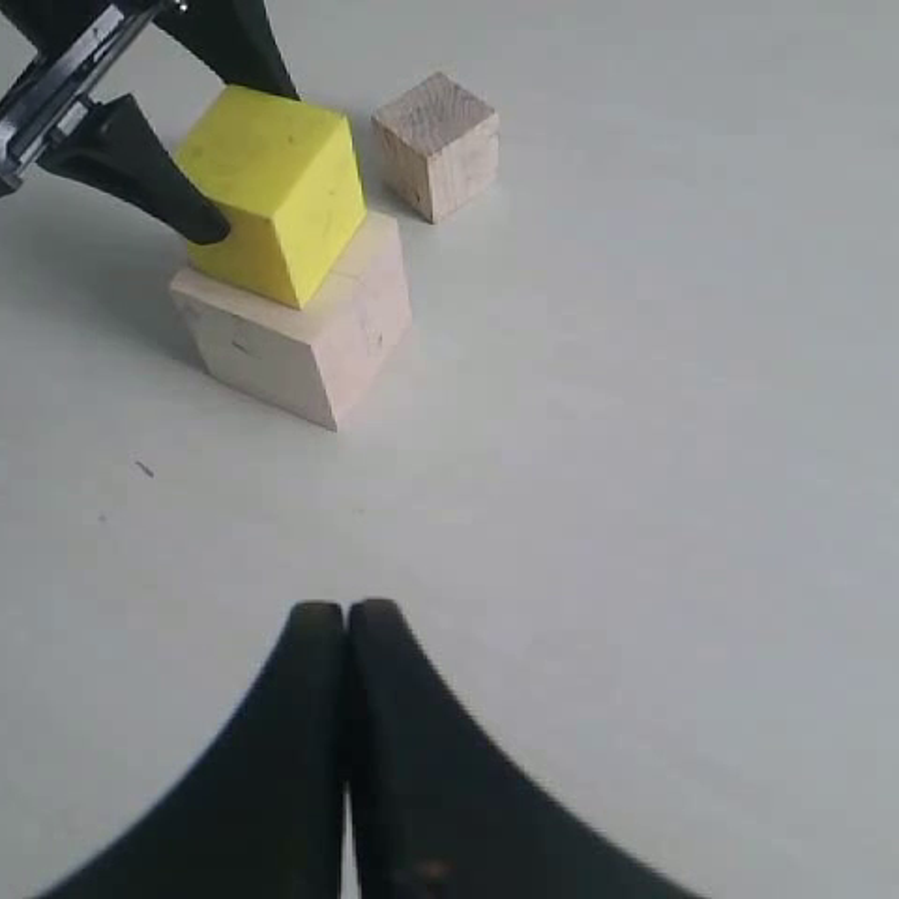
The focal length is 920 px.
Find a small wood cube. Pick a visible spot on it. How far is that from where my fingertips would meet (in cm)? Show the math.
Where the fingertips would meet: pixel (346, 674), depth ~ 12.0 cm
Small wood cube: pixel (439, 132), depth ~ 49.4 cm
Forward = object depth - fingertip depth = 49.4 - 12.0 = 37.4 cm
Right of the fingertips ~ 5.4 cm
Down from the fingertips ~ -18.5 cm
Straight-line distance = sqrt(forward**2 + right**2 + down**2) = sqrt(37.4**2 + 5.4**2 + (-18.5)**2) = 42.1 cm
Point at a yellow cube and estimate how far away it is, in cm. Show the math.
Position in the image: (272, 158)
Edges: (233, 283), (300, 102)
Span in the image = sqrt((300 - 233)**2 + (283 - 102)**2) = 193 px
Actual span ~ 8.3 cm
Depth = focal length * actual span / span in the image = 920 * 8.3 / 193 = 39.6 cm
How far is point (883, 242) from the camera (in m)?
0.470
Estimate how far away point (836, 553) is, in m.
0.392
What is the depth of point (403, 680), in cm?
9.4
